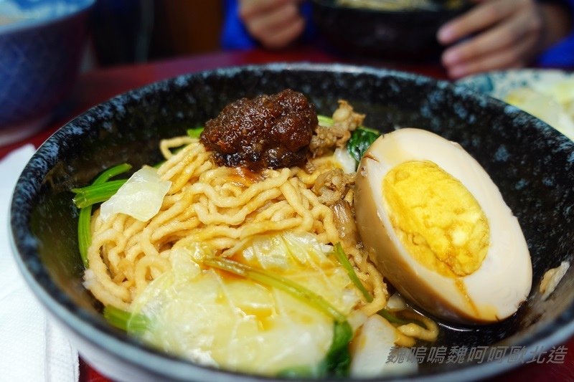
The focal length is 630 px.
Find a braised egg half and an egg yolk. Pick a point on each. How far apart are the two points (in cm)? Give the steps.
Braised egg half: at (440, 228), depth ≈ 15.7 cm
Egg yolk: at (435, 218), depth ≈ 15.9 cm
Difference across the image ≈ 0.3 cm
Depth difference = 15.9 − 15.7 = 0.2 cm
Distance = √(difference across the image² + depth difference²) = √(0.3² + 0.2²) = 0.4 cm
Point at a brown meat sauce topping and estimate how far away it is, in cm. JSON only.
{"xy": [262, 132], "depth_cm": 17.4}
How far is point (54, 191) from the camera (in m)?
0.16
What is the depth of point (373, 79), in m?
0.22
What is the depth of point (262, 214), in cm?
16.8
